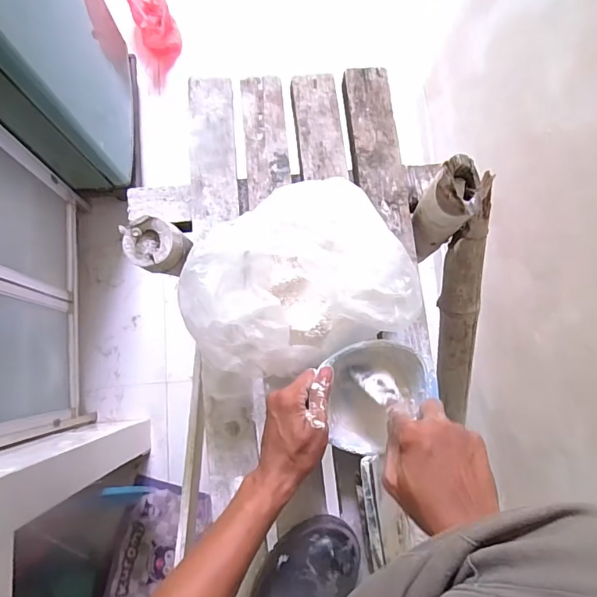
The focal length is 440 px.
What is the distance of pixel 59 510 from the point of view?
1.237 meters

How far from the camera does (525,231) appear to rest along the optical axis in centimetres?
99.4

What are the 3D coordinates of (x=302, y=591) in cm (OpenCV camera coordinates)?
(0.4, 30.6, 46.3)

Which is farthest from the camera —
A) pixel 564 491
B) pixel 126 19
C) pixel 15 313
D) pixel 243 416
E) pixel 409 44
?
pixel 409 44

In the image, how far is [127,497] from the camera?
1.462 meters

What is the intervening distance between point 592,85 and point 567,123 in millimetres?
75

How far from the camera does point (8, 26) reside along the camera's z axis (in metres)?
1.270

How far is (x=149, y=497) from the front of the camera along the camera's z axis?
1490 millimetres

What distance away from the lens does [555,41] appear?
87.6 centimetres

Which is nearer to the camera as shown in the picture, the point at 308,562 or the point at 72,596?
the point at 308,562

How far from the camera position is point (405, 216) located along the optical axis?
0.591m

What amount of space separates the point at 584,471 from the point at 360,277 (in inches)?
29.23

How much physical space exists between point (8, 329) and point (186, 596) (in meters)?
0.909

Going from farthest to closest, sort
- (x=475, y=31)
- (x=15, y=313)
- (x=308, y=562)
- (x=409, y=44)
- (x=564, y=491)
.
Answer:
(x=409, y=44)
(x=475, y=31)
(x=15, y=313)
(x=564, y=491)
(x=308, y=562)

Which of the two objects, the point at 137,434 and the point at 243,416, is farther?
the point at 137,434

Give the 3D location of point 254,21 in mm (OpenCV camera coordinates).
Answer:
(-179, -1121, 1809)

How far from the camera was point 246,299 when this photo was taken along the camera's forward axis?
45.9 centimetres

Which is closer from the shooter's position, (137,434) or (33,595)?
(33,595)

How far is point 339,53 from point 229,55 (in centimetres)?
46.7

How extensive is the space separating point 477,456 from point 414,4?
2.076 metres

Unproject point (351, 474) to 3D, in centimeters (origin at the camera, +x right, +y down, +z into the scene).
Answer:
(6.5, 21.7, 54.6)

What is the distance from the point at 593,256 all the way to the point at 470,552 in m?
0.772

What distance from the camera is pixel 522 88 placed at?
979 millimetres
